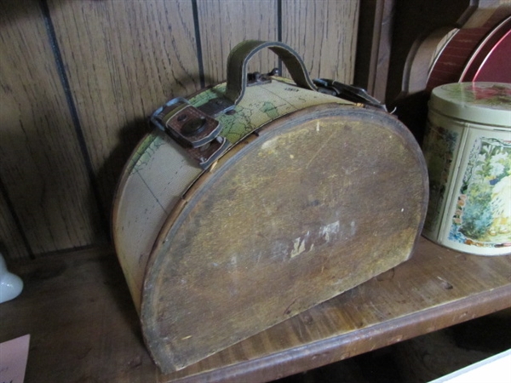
> In this image, is the metal latch near 192,130 narrower than 90 millimetres?
Yes.
> Width across the vintage wooden case near 261,207, please. I need it in millimetres.
Around 314 millimetres.
> distance camera the tin lid near 474,102
I need it in millimetres.
Around 542 millimetres.
